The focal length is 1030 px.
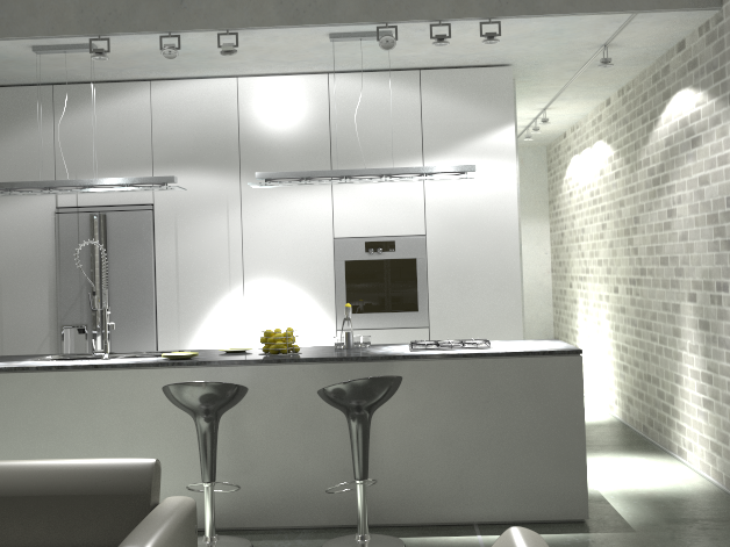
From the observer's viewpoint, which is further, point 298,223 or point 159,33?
point 298,223

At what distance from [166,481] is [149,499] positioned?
175 cm

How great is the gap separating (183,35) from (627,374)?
5097 mm

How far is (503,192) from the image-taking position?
25.6ft

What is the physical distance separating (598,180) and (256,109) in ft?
13.0

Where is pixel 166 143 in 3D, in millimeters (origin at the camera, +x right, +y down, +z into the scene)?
(-1522, -999, 7862)

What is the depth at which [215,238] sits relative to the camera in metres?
7.85

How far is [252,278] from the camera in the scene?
25.7 feet

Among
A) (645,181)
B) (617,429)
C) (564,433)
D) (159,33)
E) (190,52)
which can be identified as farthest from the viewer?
(617,429)

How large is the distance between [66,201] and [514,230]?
3.43 m

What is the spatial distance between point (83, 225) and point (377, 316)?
7.71 ft

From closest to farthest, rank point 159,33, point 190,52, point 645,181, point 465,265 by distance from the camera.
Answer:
point 159,33 < point 190,52 < point 465,265 < point 645,181

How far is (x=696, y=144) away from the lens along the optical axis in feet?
22.6

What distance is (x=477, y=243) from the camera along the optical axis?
7803 mm

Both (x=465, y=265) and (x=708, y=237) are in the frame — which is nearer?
(x=708, y=237)

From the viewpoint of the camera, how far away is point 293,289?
25.7ft

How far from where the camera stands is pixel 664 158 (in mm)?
7729

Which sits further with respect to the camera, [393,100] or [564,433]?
[393,100]

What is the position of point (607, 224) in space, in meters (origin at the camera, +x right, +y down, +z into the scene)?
(2.31, -0.47, 9.86)

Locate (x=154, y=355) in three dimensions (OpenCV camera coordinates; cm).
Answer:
(-138, 54, 676)

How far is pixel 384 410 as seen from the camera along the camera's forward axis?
5.93 m

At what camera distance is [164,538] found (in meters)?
3.81

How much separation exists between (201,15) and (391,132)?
198 centimetres
